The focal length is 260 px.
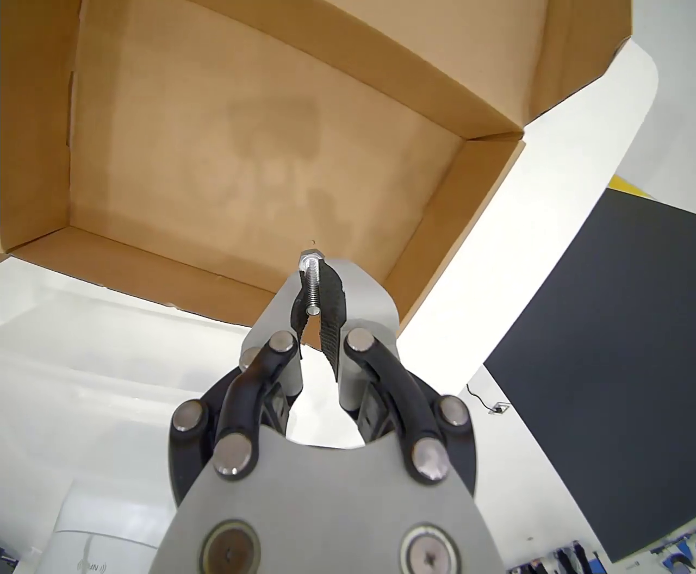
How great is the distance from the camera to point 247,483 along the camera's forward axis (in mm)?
53

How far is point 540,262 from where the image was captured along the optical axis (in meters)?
0.27

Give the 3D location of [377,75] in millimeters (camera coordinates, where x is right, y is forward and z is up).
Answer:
(31, 171, 139)

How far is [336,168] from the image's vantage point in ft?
0.71

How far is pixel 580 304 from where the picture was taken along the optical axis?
0.74 meters

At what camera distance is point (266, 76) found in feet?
0.61

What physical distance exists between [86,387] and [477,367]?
1.738ft

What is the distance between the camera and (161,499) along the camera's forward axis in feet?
1.25

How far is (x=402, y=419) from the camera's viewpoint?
64mm

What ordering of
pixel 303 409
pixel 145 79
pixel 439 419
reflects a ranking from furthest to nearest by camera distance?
pixel 303 409, pixel 145 79, pixel 439 419

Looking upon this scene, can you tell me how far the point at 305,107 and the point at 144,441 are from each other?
1.693 feet

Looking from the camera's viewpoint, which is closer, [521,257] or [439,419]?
[439,419]

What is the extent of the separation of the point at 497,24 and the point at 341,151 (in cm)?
12.9

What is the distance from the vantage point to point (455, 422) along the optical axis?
6.7 centimetres

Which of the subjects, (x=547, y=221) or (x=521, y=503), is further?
(x=521, y=503)

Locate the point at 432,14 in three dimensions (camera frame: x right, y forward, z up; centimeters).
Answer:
(5.6, 13.2, 14.7)

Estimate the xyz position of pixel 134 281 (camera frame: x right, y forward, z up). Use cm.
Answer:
(-15.7, 20.5, -0.2)

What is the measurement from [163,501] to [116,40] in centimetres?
56.4

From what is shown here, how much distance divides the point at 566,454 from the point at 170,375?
998mm

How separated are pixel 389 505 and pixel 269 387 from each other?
0.138 feet

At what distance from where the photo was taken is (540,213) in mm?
244

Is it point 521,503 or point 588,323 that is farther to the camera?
point 521,503

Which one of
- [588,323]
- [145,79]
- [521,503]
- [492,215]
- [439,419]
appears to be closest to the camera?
[439,419]
